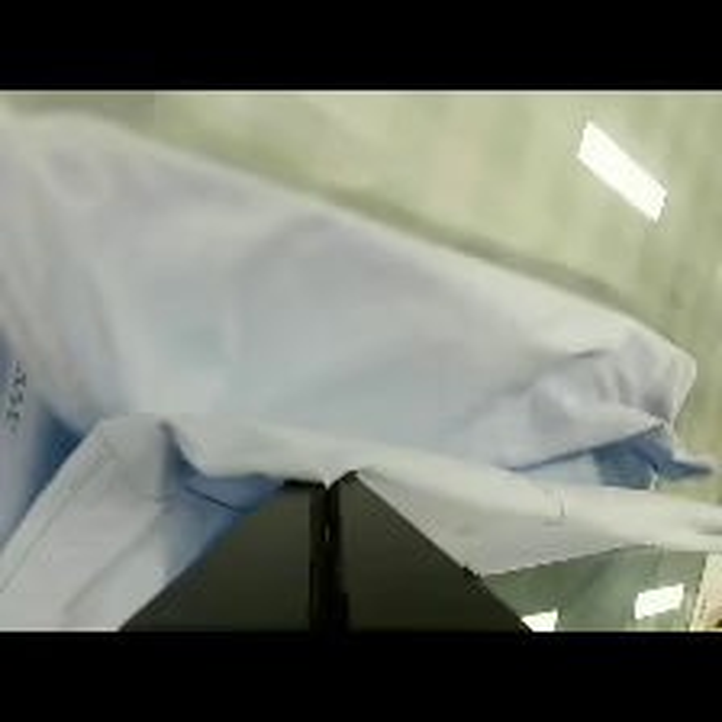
Looking through the camera, pixel [485, 220] is about 41 cm away.
The z-distance from the camera to pixel [365, 114] is 33 cm.
Comparing pixel [604, 130] and pixel [523, 136], the smaller distance from the camera belongs to pixel [523, 136].
The difference in camera distance, pixel [614, 214] minus pixel [198, 133], is 24 cm.
Pixel [588, 117] lies at roughly 47 cm from the camera.
